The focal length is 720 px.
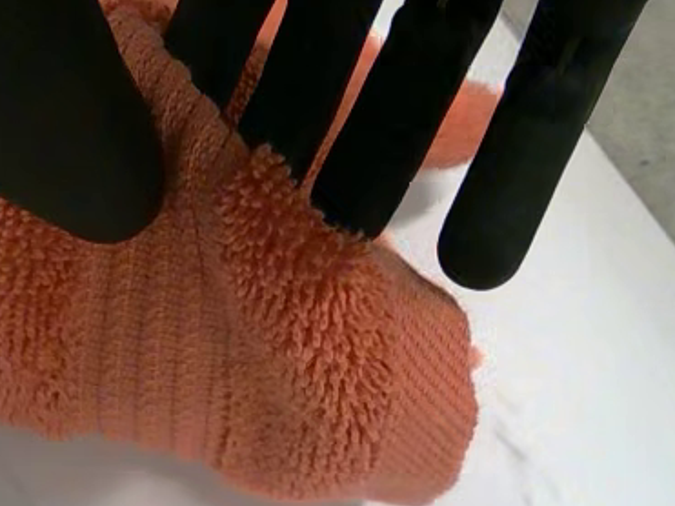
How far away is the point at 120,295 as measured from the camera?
0.399 ft

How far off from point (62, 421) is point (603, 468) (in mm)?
243

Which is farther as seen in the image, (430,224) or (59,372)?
(430,224)

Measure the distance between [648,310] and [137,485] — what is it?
0.38 m

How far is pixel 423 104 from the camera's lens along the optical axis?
0.13m

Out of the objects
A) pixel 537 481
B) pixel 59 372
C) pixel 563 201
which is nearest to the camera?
pixel 59 372

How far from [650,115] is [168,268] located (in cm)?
53.4

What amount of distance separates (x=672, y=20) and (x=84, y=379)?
54.2 centimetres

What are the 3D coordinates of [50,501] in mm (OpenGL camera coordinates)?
(-56, -49, -135)

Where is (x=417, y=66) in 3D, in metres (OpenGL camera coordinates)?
(0.014, 0.034, -0.132)

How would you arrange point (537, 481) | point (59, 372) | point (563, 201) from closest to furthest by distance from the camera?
point (59, 372), point (537, 481), point (563, 201)

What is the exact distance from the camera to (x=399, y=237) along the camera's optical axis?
297 mm

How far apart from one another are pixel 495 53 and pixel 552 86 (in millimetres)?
452

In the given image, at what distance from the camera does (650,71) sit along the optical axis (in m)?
0.56

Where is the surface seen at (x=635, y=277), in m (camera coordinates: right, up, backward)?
(0.186, -0.016, -0.472)

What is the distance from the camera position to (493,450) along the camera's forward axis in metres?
0.25

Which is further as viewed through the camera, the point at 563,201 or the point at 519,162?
the point at 563,201

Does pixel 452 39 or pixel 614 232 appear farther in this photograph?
pixel 614 232

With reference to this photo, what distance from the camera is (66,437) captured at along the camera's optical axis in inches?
5.31

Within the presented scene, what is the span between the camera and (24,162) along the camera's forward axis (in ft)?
0.24

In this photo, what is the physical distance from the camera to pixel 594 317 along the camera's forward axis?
0.38 meters

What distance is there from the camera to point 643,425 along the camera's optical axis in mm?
354
